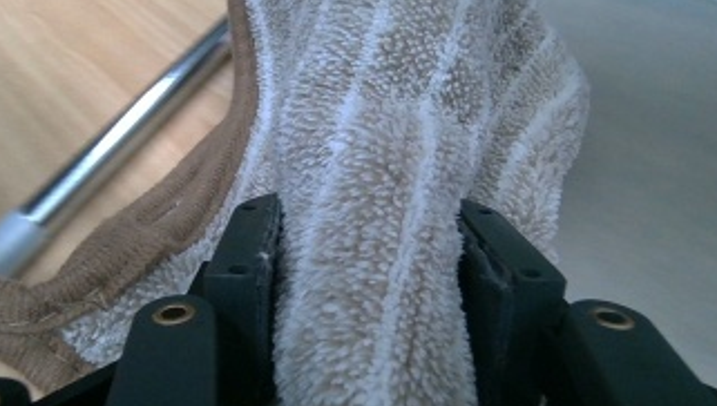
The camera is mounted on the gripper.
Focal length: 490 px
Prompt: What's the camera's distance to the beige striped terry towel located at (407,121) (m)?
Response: Approx. 0.096m.

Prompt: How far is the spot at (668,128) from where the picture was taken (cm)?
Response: Approx. 17.2cm.

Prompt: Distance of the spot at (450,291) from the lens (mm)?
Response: Approx. 81mm.

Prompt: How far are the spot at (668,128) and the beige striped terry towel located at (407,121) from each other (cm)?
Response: Approx. 12.2cm.

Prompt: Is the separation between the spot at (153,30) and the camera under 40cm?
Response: Yes.

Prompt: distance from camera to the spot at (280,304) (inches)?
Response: Approx. 3.1in.

